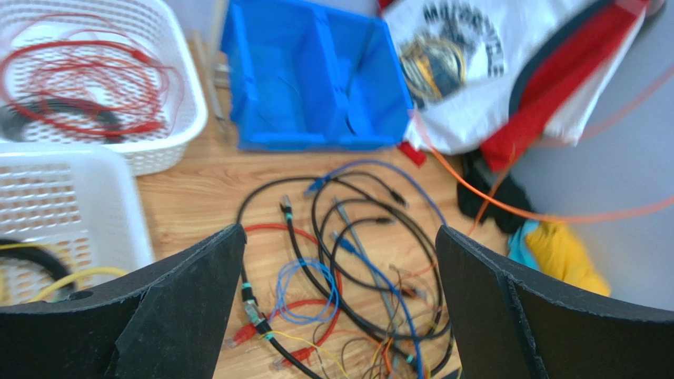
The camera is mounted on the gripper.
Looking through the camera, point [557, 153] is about 28.1 in away.
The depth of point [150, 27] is 22.7 in.
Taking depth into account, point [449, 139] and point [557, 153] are 9.2 in apart.
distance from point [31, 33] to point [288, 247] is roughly 19.8 in
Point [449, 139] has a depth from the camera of 27.6 in.
